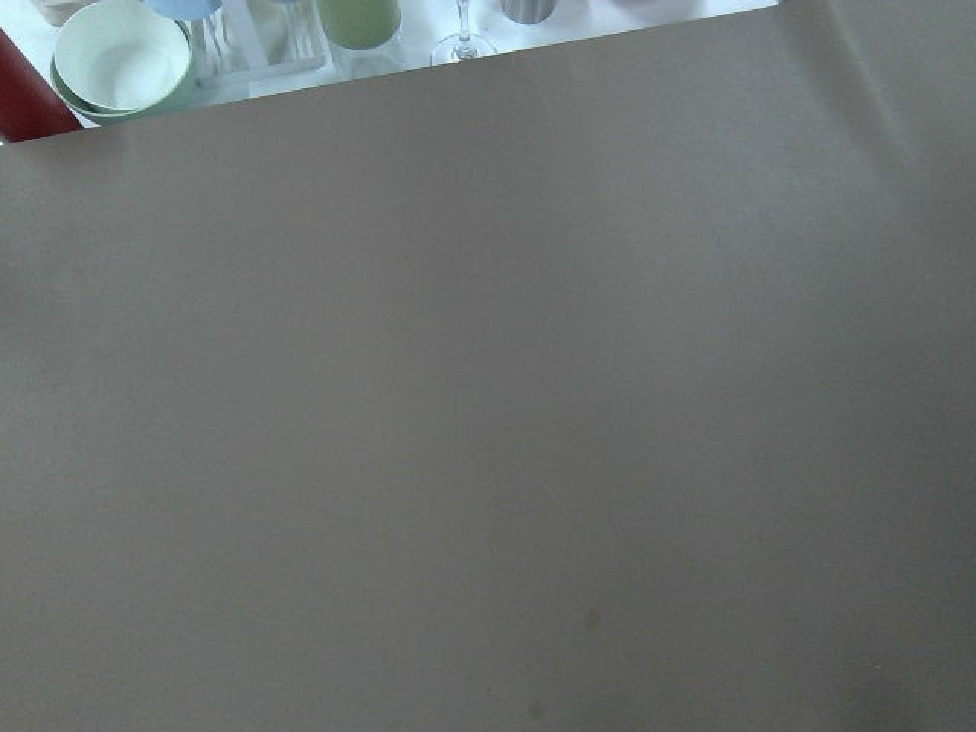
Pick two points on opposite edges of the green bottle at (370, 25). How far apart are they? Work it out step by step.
True size ~ 6.5 cm
Endpoints: (324, 25), (398, 25)
Apparent size = 398 - 324 = 74 px
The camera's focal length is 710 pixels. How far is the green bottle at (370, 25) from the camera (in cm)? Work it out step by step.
Distance = focal length * true size / apparent size = 710 * 6.5 / 74 = 62.4 cm
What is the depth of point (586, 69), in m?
0.60
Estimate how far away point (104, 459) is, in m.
0.50
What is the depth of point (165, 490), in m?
0.49
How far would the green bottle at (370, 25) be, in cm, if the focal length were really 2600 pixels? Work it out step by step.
Distance = focal length * true size / apparent size = 2600 * 6.5 / 74 = 228.4 cm
